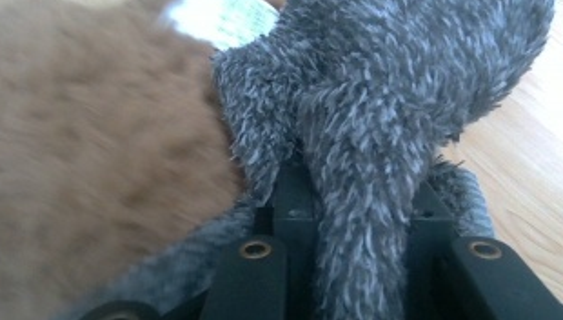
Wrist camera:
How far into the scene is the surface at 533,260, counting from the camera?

20.5 cm.

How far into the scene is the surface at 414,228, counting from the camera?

7.7 cm.

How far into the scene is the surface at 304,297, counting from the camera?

8.2 cm.

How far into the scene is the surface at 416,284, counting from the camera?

7.7 cm.

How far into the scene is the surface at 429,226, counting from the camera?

7.6 cm.

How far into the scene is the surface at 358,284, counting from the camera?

7.4 cm.

